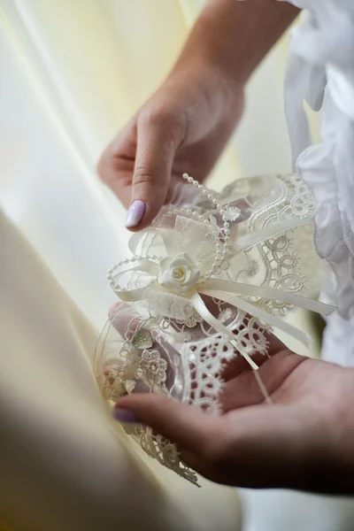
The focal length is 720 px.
**Question:** Depth of the white lace garter from the viewer?
**Answer:** roughly 41.4 cm

